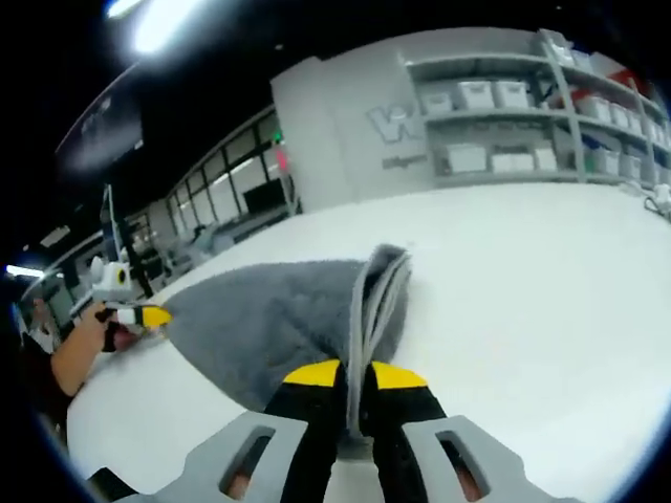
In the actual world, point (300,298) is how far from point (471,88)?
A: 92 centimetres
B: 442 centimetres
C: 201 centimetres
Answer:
C: 201 centimetres
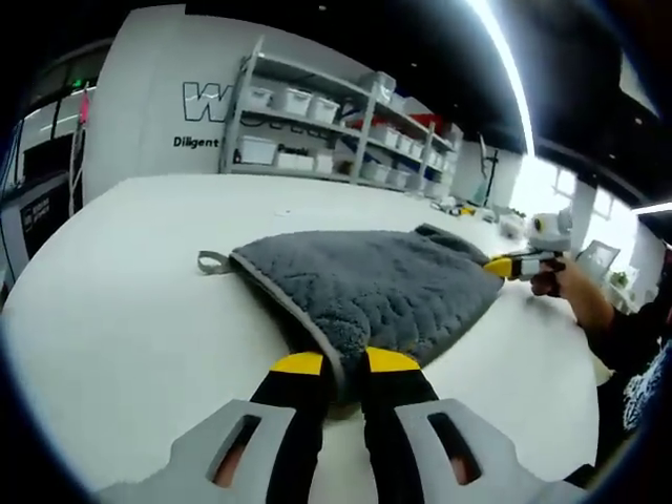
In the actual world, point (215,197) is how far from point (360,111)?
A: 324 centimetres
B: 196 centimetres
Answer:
A: 324 centimetres
